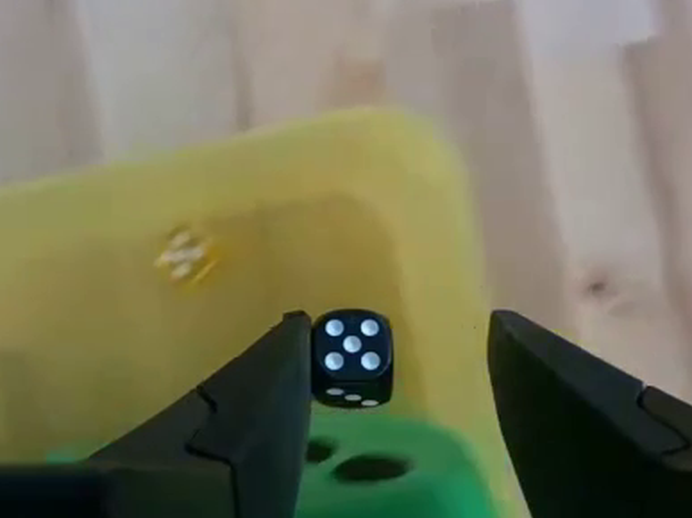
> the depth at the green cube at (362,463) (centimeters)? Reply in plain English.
That's 16.8cm.
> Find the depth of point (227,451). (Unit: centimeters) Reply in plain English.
Approximately 6.1cm.
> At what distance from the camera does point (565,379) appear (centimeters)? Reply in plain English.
7.6cm from the camera.
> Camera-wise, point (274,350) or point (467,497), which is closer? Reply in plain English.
I'd say point (274,350).
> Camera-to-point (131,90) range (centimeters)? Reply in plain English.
17.9cm, roughly.
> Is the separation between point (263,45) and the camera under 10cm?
Nope
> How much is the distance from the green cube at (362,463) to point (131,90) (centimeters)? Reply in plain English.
My estimate is 13.2cm.
